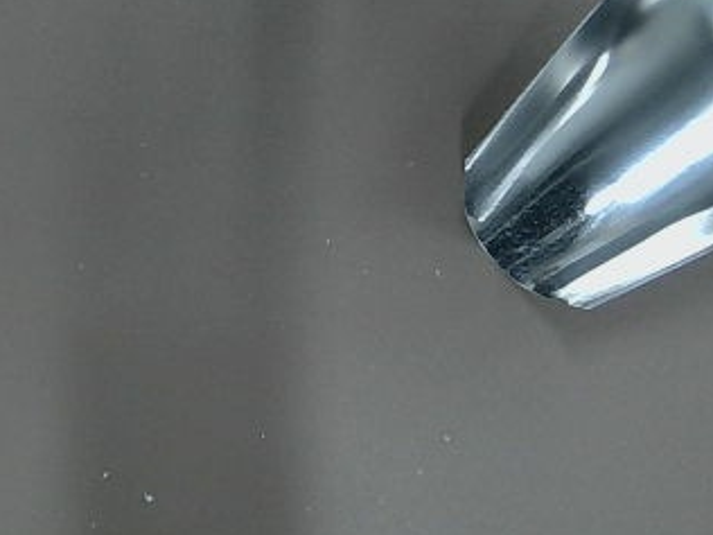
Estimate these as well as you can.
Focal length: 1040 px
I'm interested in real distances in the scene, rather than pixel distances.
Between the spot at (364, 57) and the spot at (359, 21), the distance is 1.4 cm.
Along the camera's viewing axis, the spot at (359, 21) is 40.4 cm out.
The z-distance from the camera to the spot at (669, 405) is 40.2 cm.
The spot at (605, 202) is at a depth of 38.2 cm.
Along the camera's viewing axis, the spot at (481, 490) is 40.4 cm out.
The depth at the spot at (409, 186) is 40.3 cm.
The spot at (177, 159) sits 40.6 cm from the camera.
